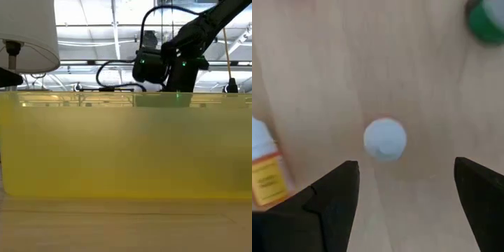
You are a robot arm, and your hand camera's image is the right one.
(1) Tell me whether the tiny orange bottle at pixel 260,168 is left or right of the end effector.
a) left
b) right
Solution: a
